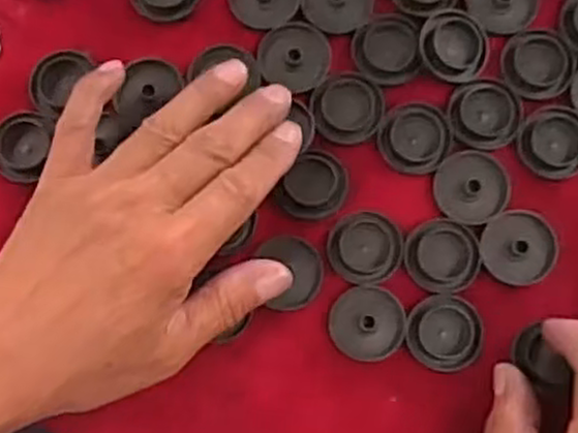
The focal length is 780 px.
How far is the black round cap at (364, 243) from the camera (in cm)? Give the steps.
Edge pixels: (326, 248), (402, 248)
Actual span ≈ 3.4 cm
Apparent span = 402 − 326 = 76 px
Depth = focal length × actual span / apparent span = 780 × 3.4 / 76 = 34.9 cm
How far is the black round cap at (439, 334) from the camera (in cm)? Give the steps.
Edge pixels: (442, 295), (443, 373)
Actual span ≈ 3.4 cm
Apparent span = √((443 − 442)² + (373 − 295)²) = 78 px
Depth = focal length × actual span / apparent span = 780 × 3.4 / 78 = 34.0 cm
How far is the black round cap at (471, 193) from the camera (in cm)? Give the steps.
Edge pixels: (470, 149), (470, 227)
Actual span ≈ 3.5 cm
Apparent span = 227 − 149 = 78 px
Depth = focal length × actual span / apparent span = 780 × 3.5 / 78 = 35.0 cm
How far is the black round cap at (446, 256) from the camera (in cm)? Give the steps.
Edge pixels: (403, 257), (479, 257)
Actual span ≈ 3.4 cm
Apparent span = 479 − 403 = 76 px
Depth = focal length × actual span / apparent span = 780 × 3.4 / 76 = 34.9 cm
